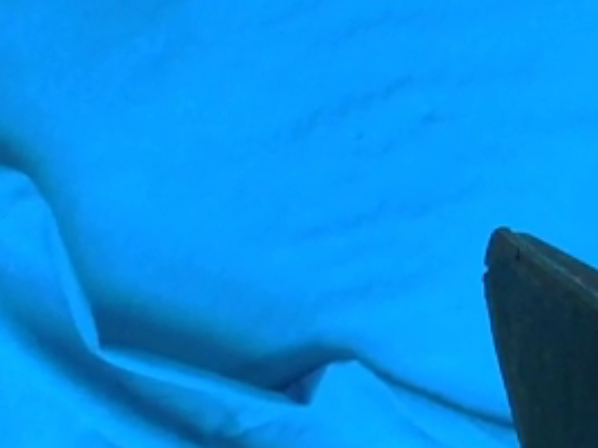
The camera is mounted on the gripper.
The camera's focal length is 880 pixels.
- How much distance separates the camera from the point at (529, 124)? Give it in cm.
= 33.2
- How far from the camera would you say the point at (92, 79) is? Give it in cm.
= 25.7
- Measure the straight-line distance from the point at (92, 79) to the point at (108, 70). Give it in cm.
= 0.5
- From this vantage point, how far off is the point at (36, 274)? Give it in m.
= 0.273
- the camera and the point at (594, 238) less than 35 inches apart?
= Yes
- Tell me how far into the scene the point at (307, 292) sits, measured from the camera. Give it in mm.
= 321
